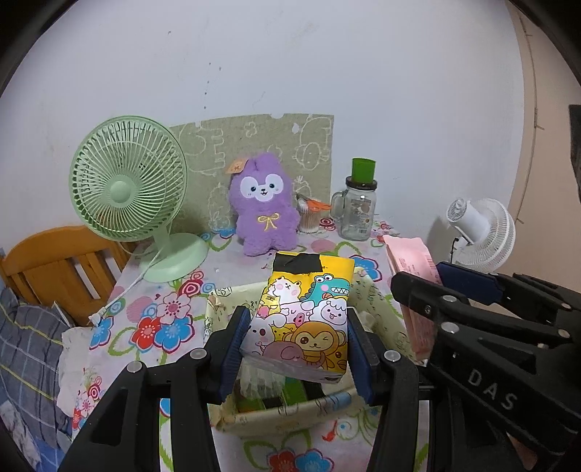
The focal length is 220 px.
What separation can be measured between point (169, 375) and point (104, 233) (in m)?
0.356

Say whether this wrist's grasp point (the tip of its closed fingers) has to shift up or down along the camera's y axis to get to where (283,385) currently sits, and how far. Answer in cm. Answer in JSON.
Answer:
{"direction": "down", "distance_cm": 9.6}

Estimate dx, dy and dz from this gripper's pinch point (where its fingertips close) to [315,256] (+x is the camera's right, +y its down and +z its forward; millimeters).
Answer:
(14, -33, 4)

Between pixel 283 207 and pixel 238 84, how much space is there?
307 mm

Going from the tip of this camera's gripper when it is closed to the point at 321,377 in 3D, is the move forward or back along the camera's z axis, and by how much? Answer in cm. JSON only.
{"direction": "back", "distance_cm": 4.1}

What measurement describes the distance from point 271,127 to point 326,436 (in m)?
0.573

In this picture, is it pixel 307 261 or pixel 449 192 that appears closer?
pixel 307 261

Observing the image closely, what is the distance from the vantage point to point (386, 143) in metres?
0.531

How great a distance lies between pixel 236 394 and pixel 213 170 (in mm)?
469

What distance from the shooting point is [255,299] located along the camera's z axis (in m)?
0.260

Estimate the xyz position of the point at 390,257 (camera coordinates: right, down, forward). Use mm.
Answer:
(68, 3, 144)

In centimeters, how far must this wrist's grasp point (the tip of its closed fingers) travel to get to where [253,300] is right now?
13.8

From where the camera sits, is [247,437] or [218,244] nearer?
[247,437]

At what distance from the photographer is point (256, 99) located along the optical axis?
411 mm

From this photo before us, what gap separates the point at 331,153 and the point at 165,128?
1.316 ft

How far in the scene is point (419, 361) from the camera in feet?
0.352

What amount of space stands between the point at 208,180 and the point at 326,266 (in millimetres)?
466

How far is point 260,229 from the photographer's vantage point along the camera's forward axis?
0.446m

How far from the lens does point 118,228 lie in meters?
0.278

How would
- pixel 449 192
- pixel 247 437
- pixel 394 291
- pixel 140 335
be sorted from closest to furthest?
1. pixel 394 291
2. pixel 247 437
3. pixel 140 335
4. pixel 449 192

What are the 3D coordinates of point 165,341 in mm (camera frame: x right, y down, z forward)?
(-199, 137, 287)

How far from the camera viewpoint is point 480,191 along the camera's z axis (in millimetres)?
704

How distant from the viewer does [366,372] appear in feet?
0.232

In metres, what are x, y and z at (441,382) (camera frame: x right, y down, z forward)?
(0.051, 0.044, 0.054)

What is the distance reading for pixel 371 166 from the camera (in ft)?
1.398

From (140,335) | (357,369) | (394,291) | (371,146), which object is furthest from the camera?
(371,146)

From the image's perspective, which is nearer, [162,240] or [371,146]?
[162,240]
